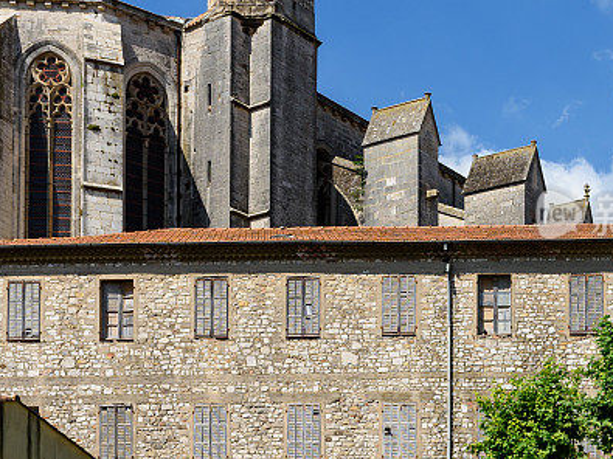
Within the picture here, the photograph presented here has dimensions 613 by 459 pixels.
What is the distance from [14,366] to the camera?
35.1 meters

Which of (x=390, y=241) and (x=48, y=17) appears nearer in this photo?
(x=390, y=241)

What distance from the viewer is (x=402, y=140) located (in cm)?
4534

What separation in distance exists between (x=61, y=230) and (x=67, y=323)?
9079mm

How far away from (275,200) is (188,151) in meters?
3.62

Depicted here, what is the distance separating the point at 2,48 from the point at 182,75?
5.87 metres

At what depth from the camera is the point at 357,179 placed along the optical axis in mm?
48434

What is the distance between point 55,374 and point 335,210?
15.5 metres

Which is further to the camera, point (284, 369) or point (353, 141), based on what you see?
point (353, 141)

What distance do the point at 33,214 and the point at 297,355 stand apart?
12213 mm

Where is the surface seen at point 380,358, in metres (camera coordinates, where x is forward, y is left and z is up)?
(35.01, -1.70, -2.95)

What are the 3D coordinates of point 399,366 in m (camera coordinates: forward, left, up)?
(34.99, -2.12, -3.13)

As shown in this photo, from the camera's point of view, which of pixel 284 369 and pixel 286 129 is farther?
pixel 286 129

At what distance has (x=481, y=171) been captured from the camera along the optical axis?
158 ft

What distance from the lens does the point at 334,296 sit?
116ft

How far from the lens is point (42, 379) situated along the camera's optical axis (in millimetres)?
35085

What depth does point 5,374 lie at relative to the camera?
1381 inches

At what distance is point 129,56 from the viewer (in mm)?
45745

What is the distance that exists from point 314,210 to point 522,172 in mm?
6410

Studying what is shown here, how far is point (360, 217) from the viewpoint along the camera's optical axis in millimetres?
47574

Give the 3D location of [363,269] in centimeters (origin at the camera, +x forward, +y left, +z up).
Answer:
(3544, -132, -91)
